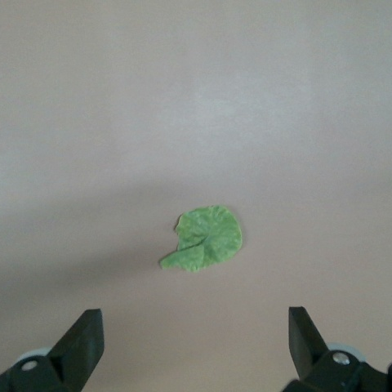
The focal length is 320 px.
Estimate the distance between the fingertips and the crinkled green lettuce at <206, 239>. Give it in cm.
38.2 centimetres in a straight line.
